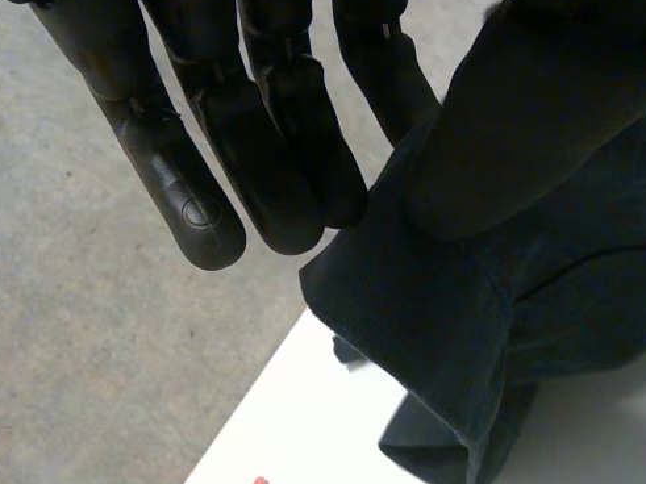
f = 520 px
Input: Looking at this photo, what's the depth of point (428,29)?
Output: 72.2 centimeters
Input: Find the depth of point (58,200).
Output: 59.0 centimeters
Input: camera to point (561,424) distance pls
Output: 23.4 centimeters
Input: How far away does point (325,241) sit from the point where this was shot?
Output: 68.4 centimeters
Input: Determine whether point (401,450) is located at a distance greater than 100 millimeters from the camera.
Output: Yes
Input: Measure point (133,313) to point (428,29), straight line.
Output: 54.2 centimeters
